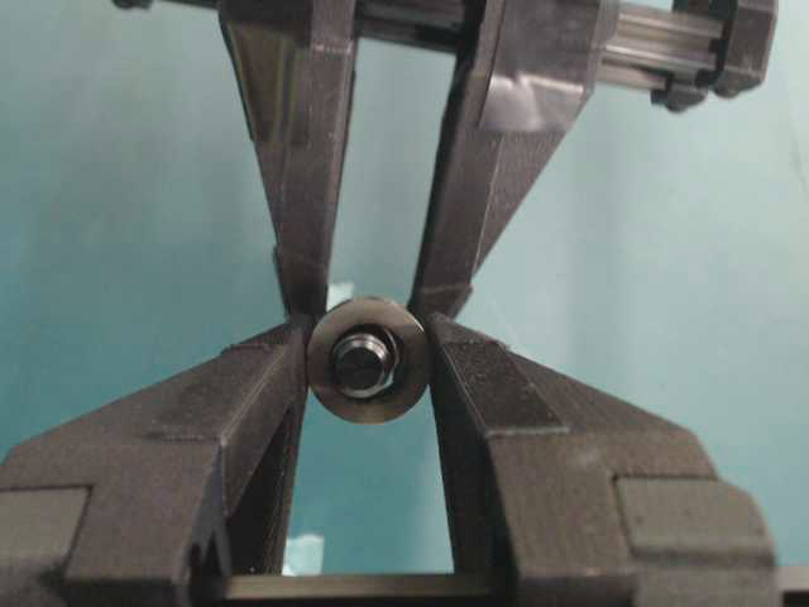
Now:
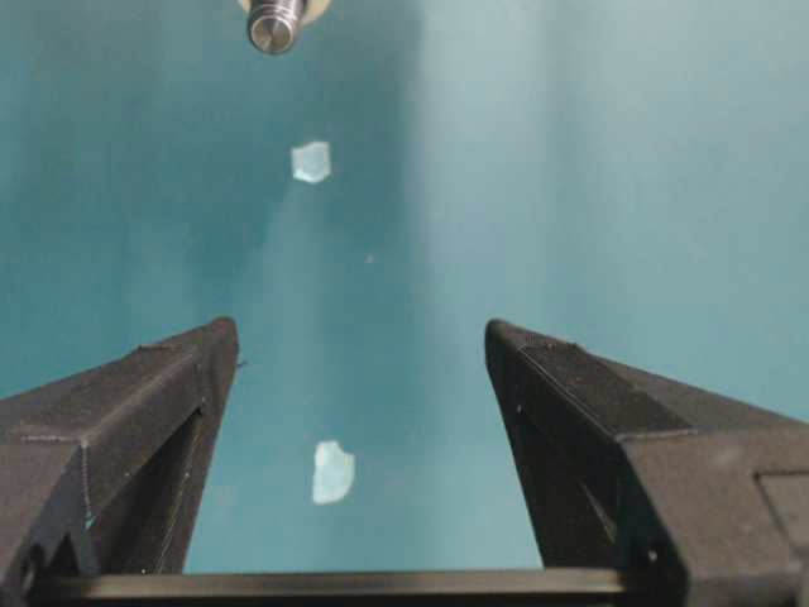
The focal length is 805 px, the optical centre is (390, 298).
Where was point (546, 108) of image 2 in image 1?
hidden
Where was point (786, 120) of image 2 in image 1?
out of view
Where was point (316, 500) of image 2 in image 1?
out of view
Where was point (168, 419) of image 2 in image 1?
on the gripper
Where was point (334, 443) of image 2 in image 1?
out of view
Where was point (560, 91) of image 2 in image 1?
hidden
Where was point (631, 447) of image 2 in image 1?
on the gripper
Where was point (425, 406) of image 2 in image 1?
out of view
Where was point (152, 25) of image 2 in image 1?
[100, 341]
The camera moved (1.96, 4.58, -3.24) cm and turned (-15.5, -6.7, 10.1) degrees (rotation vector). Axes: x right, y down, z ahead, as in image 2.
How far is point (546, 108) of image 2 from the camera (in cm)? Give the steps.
Same point in image 1: hidden, so can't triangulate
Depth by eye ≈ 22.7 cm
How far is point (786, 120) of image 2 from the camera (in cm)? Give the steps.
Same point in image 1: out of view, so can't triangulate
Depth by eye ≈ 22.7 cm
